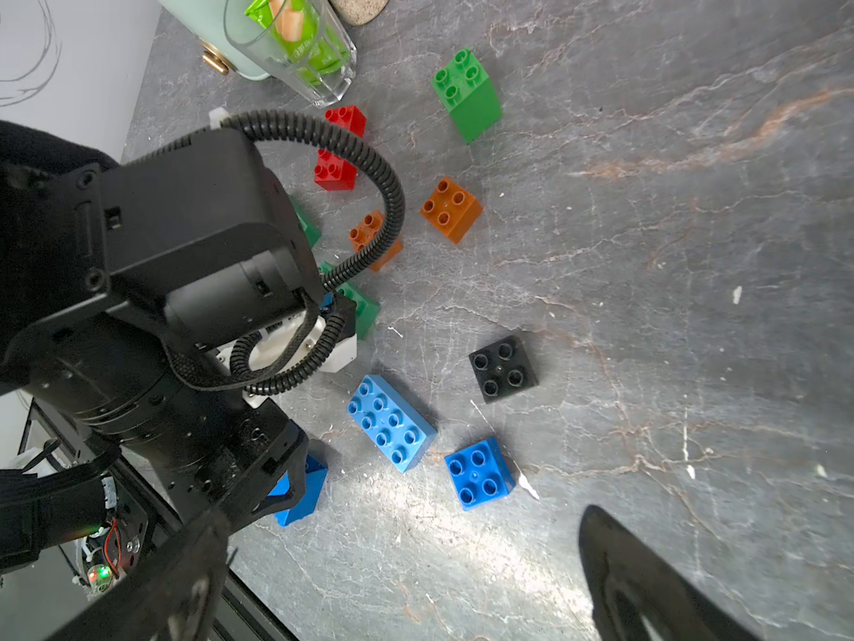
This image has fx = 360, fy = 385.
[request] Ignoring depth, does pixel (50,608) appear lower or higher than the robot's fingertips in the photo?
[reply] Lower.
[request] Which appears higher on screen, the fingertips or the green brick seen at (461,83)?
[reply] The green brick seen at (461,83).
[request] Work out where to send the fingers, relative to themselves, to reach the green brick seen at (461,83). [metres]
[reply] Right 0.037 metres; up 0.112 metres; forward 0.219 metres.
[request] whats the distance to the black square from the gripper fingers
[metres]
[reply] 0.144 metres.
